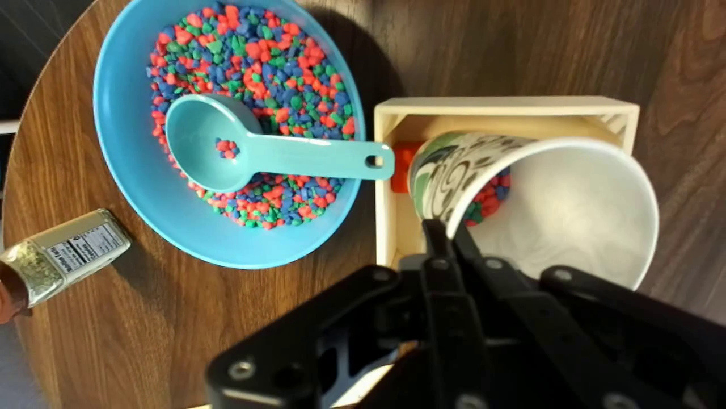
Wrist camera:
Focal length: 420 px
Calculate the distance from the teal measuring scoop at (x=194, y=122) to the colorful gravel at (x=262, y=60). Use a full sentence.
The distance from the teal measuring scoop at (x=194, y=122) to the colorful gravel at (x=262, y=60) is 6 centimeters.
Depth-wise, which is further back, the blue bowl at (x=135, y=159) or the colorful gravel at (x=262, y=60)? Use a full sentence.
Of the blue bowl at (x=135, y=159) and the colorful gravel at (x=262, y=60), the more distant from the viewpoint is the blue bowl.
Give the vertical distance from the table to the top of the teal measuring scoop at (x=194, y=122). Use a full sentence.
The top of the teal measuring scoop at (x=194, y=122) is 8 centimeters above the table.
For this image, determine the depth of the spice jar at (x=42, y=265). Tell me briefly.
The depth of the spice jar at (x=42, y=265) is 30 centimeters.
